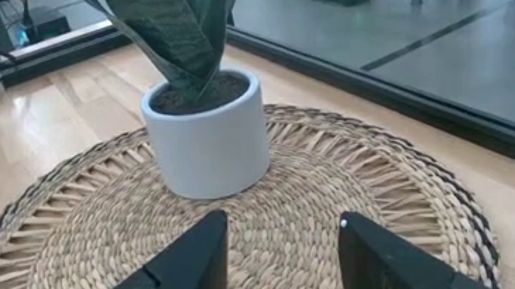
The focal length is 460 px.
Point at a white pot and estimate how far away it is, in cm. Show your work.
Location: (210, 144)
Edges: (153, 149), (265, 124)
Size in the image = √((265 - 153)² + (149 - 124)²) = 115 px
Physical size ≈ 9.1 cm
Distance from the camera = focal length · physical size / size in the image = 460 · 9.1 / 115 = 36.4 cm
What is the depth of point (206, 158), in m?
0.347
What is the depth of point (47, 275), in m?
0.325
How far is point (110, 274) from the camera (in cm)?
31.7
